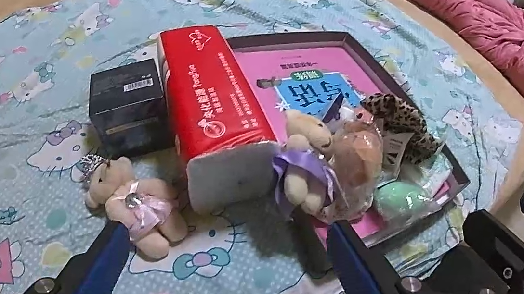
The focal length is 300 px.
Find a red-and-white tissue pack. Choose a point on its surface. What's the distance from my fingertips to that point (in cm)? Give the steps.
Where the fingertips would meet: at (229, 221), depth ~ 13.1 cm
Red-and-white tissue pack: at (226, 139), depth ~ 21.5 cm
Ahead = object depth - fingertip depth = 21.5 - 13.1 = 8.4 cm
Right of the fingertips ~ -0.2 cm
Down from the fingertips ~ -3.9 cm
Total distance = sqrt(ahead**2 + right**2 + down**2) = sqrt(8.4**2 + (-0.2)**2 + (-3.9)**2) = 9.3 cm
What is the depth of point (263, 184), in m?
0.26
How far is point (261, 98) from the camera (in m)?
0.35
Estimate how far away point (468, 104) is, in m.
0.40
